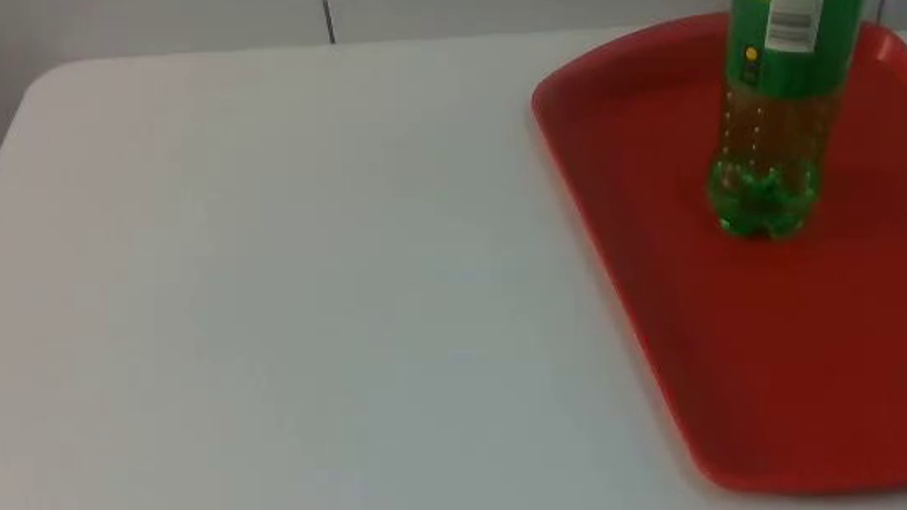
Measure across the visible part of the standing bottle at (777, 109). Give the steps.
Actual span ≈ 6.0 cm
Edge pixels: (723, 103), (837, 117)
Span in the image = √((837 − 723)² + (117 − 103)²) = 115 px
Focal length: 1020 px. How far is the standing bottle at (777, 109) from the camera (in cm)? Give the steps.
Distance from the camera = focal length × actual span ÷ span in the image = 1020 × 6.0 ÷ 115 = 53.2 cm
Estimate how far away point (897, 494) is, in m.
0.472
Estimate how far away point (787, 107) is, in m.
0.522
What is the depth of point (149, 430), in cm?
51.2
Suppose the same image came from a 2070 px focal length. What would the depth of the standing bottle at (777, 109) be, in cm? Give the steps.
Distance from the camera = focal length × actual span ÷ span in the image = 2070 × 6.0 ÷ 115 = 108.0 cm
